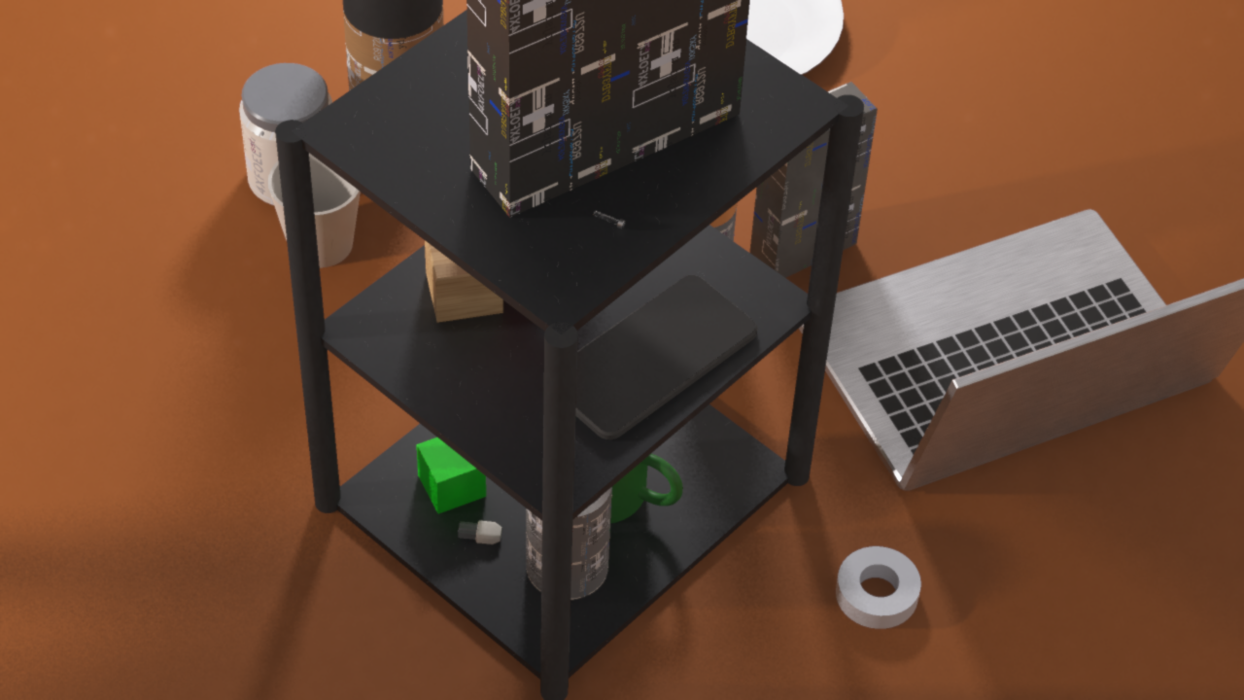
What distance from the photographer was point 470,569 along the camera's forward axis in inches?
81.43

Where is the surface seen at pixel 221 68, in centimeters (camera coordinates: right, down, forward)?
(-37.8, -26.5, 242.6)

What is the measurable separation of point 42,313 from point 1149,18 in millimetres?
1093

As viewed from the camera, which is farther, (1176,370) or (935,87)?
(935,87)

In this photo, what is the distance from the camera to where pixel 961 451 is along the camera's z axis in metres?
2.106

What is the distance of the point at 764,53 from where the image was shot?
1.835 metres

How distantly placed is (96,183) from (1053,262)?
0.864 metres

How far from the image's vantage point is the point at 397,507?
82.83 inches

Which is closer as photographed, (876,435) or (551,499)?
(551,499)

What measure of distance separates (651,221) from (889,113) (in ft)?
2.413

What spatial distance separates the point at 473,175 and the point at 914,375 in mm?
588

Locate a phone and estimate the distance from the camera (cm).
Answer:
[656,354], 192.6 cm

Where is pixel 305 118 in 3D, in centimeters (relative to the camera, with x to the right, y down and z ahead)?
(-27.5, -20.2, 223.6)

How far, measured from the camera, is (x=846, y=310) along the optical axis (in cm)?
224.7

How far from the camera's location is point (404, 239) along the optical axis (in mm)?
2299

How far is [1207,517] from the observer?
2.134 m

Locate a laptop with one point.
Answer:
[1007,318]

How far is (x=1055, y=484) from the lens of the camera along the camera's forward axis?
215.0 centimetres

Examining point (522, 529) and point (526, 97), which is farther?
point (522, 529)
